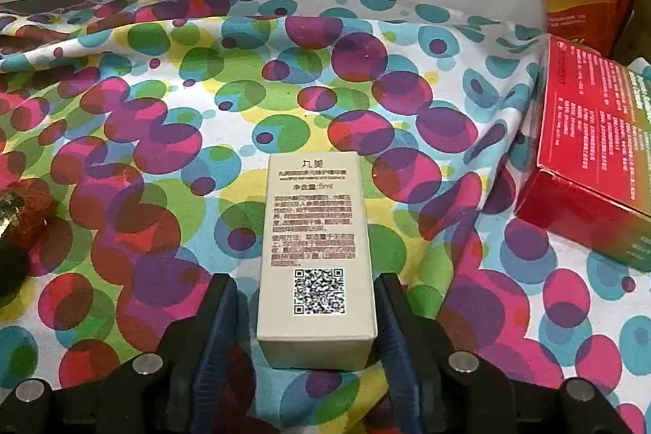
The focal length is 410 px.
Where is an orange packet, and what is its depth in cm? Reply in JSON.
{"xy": [581, 4], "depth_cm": 21.5}
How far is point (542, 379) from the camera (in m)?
0.10
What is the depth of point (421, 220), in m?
0.14
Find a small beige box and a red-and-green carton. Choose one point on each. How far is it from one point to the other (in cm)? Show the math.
Small beige box: at (314, 229), depth ≈ 10.9 cm
Red-and-green carton: at (601, 157), depth ≈ 12.7 cm
Gap in the image plane ≈ 11.6 cm
Depth gap = 12.7 - 10.9 = 1.8 cm
Straight-line distance = √(gap in the image plane² + depth gap²) = √(11.6² + 1.8²) = 11.7 cm
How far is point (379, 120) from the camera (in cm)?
18.1
